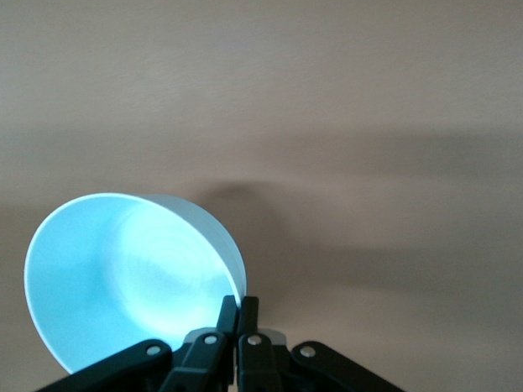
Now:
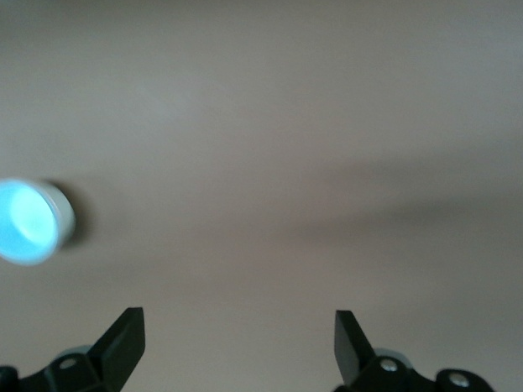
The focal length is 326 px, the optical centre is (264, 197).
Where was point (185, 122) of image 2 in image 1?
[131, 153]
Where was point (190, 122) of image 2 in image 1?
[140, 155]
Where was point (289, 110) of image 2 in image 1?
[340, 177]
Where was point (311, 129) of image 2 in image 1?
[375, 223]
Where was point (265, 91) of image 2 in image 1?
[300, 128]
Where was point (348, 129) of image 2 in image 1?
[451, 240]
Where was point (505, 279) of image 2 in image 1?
out of view
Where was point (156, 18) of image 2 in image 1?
out of view
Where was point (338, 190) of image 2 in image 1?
[398, 342]
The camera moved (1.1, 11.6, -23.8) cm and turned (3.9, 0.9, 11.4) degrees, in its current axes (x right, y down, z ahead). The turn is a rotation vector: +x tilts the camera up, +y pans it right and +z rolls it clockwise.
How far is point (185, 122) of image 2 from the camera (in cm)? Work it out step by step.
Same point in image 1: (131, 153)
Lens distortion: small
With the camera's turn undone = (131, 153) rotated by (-3.9, -0.9, -11.4) degrees = (122, 203)
Disparity in y = 203 − 122 = 81 px
Pixels from centre = 203 − 197 = 6 px
Depth = (focal length × move down − pixels from centre × move ahead) ÷ disparity = (326 × 11.6 − 6 × (-23.8)) ÷ 81 = (3781.6 − (-142.8)) ÷ 81 = 3924.4 ÷ 81 = 48.4 cm
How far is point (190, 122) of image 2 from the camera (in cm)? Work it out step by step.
Same point in image 1: (140, 155)
Lens distortion: small
With the camera's turn undone = (140, 155) rotated by (-3.9, -0.9, -11.4) degrees = (131, 203)
Disparity in y = 203 − 122 = 81 px
Pixels from centre = 203 − 197 = 6 px
Depth = (focal length × move down − pixels from centre × move ahead) ÷ disparity = (326 × 11.6 − 6 × (-23.8)) ÷ 81 = (3781.6 − (-142.8)) ÷ 81 = 3924.4 ÷ 81 = 48.4 cm
